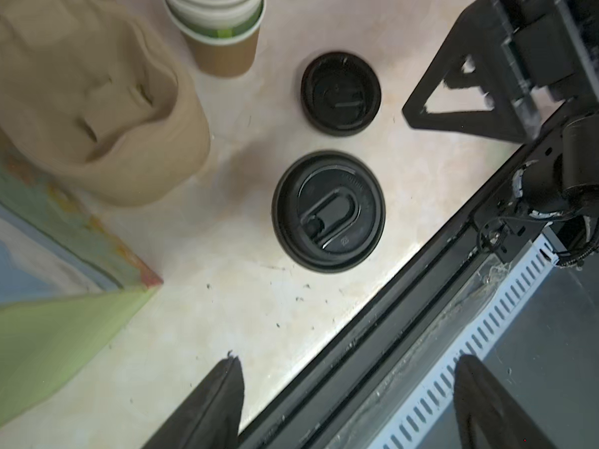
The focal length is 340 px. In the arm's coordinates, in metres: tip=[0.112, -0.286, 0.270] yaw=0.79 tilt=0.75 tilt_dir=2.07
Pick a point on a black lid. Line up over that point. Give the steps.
Black lid: at (327, 196)
Going straight down, the gripper lands at: (278, 308)
Gap right in the picture ≈ 0.024 m
Gap up in the picture ≈ 0.082 m
Picture right, in the arm's axes = (cos(yaw), sin(yaw)) = (cos(0.79), sin(0.79)) = (0.704, 0.710)
Picture up, in the arm's axes = (-sin(yaw), cos(yaw)) = (-0.710, 0.704)
Move = gap right · picture right + gap up · picture up = 0.024 · (0.704, 0.710) + 0.082 · (-0.710, 0.704) = (-0.041, 0.075) m
New position = tip + move = (0.112, -0.286) + (-0.041, 0.075) = (0.071, -0.211) m
Distance to move = √((-0.041)² + 0.075²) = 0.085 m
Lined up before the move (within 0.02 m)? 0.085 ≥ 0.02, so no
